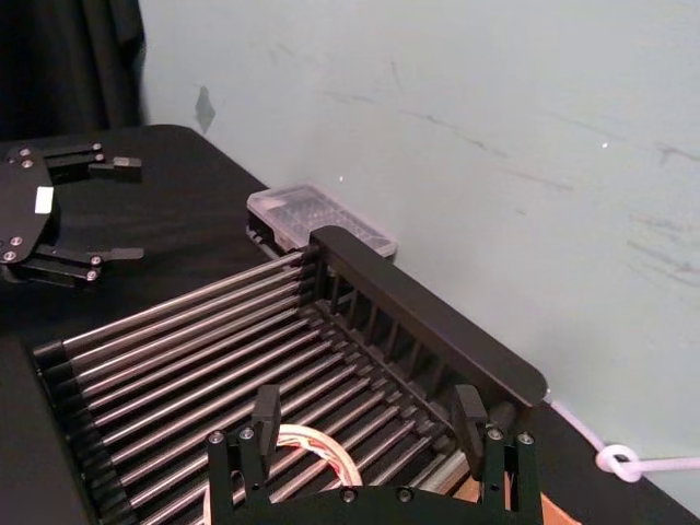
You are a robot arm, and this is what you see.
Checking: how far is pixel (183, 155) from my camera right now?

The camera is 26.0 inches from pixel (183, 155).

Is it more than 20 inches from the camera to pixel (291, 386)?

No.

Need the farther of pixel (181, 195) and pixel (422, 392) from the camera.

Pixel (181, 195) is the more distant one.

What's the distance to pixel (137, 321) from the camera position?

Depth: 11.1 inches.

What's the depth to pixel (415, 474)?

Maybe 11.4 inches.

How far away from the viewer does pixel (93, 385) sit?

Approximately 11.1 inches.

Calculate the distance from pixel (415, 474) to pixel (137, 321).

About 8.3 inches apart.

